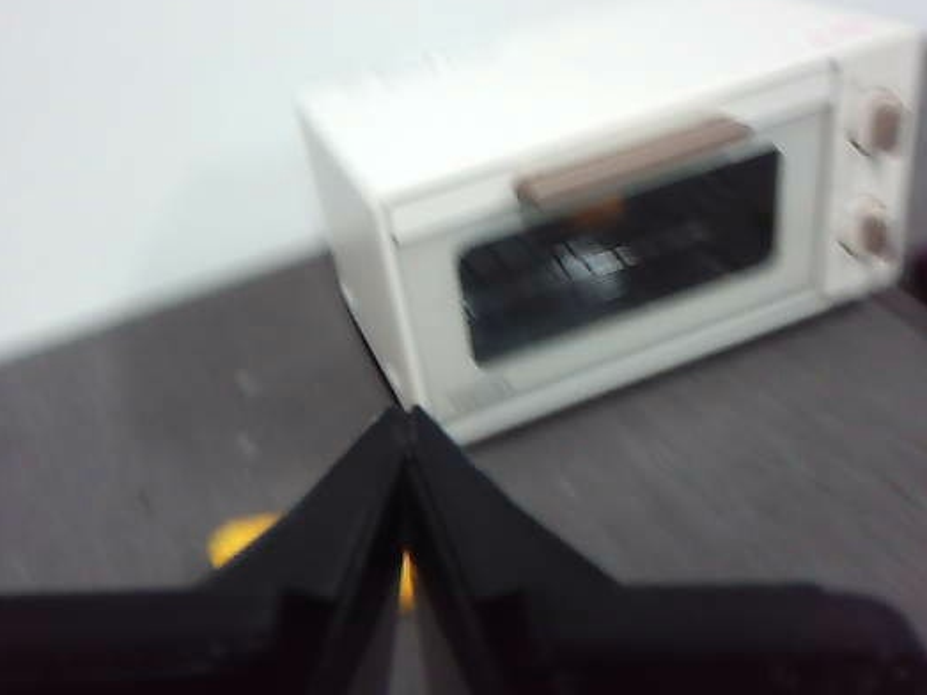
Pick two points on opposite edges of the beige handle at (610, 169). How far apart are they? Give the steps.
Actual span ≈ 13.8 cm
Endpoints: (519, 198), (748, 128)
Span in the image = sqrt((748 - 519)^2 + (198 - 128)^2) = 239 px
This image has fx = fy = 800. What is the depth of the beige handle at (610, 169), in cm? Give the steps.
Distance from the camera = focal length * actual span / span in the image = 800 * 13.8 / 239 = 46.2 cm
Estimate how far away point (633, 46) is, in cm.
55.1
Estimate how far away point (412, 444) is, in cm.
11.3
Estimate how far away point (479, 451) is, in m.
0.54
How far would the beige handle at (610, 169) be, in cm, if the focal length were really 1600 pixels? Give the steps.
Distance from the camera = focal length * actual span / span in the image = 1600 * 13.8 / 239 = 92.4 cm
